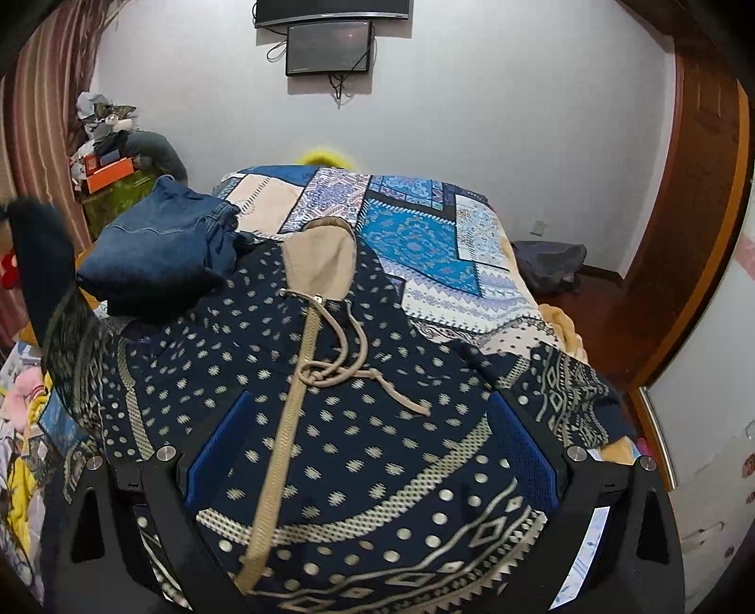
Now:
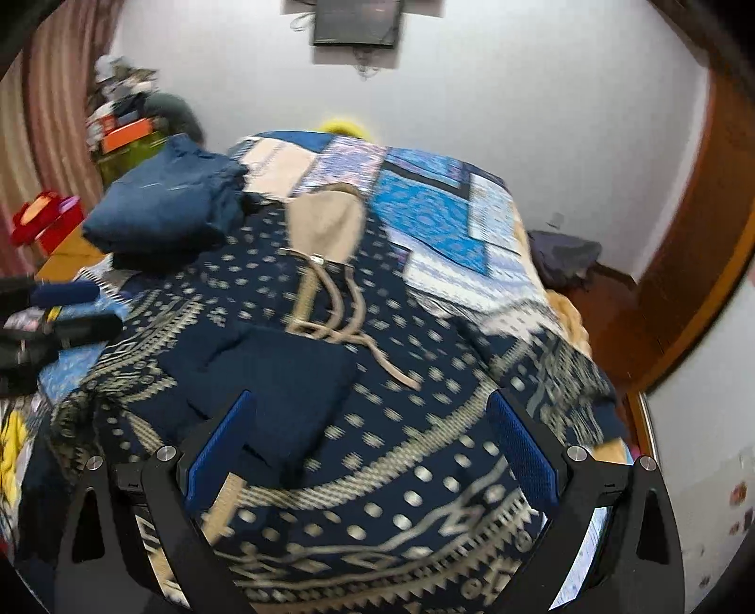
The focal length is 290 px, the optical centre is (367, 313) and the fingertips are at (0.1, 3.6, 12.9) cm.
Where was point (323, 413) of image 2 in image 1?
[343, 448]
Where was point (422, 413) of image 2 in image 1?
[437, 439]
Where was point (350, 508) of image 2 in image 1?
[381, 535]
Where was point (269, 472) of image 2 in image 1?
[298, 509]
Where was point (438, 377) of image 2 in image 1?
[446, 402]
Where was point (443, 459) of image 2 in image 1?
[463, 480]
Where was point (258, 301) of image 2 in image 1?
[262, 343]
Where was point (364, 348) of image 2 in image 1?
[372, 381]
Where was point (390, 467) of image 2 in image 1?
[414, 492]
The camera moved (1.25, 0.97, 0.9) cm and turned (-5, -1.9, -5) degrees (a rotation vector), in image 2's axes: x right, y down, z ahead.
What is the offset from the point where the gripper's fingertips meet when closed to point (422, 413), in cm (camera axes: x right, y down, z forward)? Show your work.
Same point in image 1: (437, 439)
Lens distortion: too large to triangulate
Depth by eye ≈ 20.2 cm
Right of the camera ≈ 4.0 cm
Down from the camera ≈ 7.4 cm
From the fingertips = (right, down, depth) - fingertips = (4.0, 7.4, 20.2) - (0.1, 3.6, 12.9) = (3.9, 3.8, 7.3) cm
Between the fingers? no
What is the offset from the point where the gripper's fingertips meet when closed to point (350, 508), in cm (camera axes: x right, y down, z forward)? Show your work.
Same point in image 1: (381, 535)
Lens distortion: too large to triangulate
Depth by eye ≈ 14.2 cm
Right of the camera ≈ -1.0 cm
Down from the camera ≈ 11.5 cm
From the fingertips = (right, down, depth) - fingertips = (-1.0, 11.5, 14.2) - (0.1, 3.6, 12.9) = (-1.1, 7.9, 1.3) cm
Between the fingers? no
